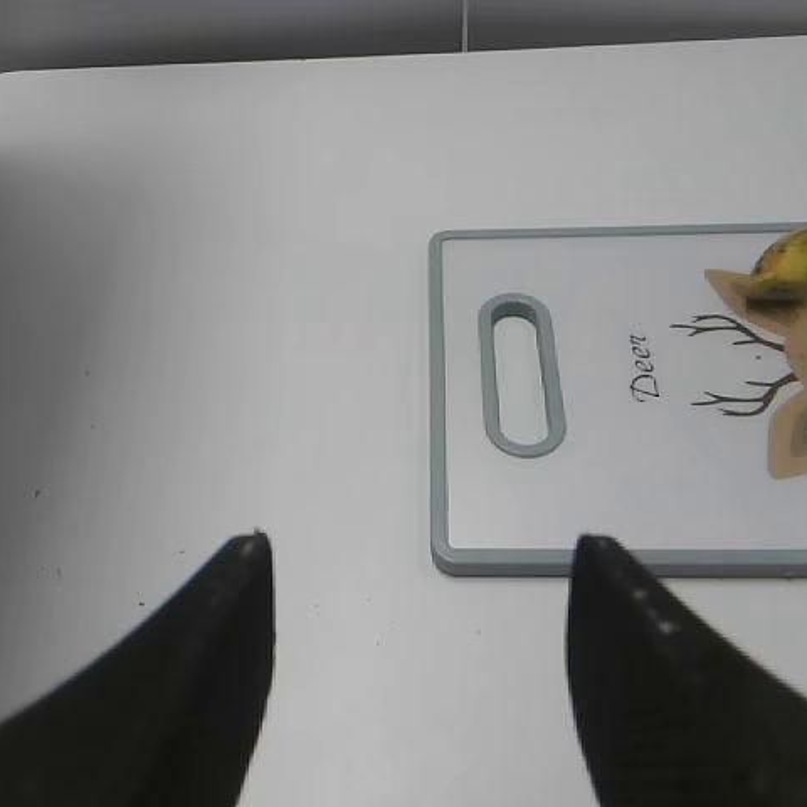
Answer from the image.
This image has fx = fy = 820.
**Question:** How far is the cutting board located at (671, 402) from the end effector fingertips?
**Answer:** 33.0 centimetres

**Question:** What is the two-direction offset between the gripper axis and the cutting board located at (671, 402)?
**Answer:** right 13.2 centimetres; down 8.6 centimetres

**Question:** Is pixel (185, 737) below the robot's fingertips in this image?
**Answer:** yes

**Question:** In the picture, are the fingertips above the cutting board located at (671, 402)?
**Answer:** no

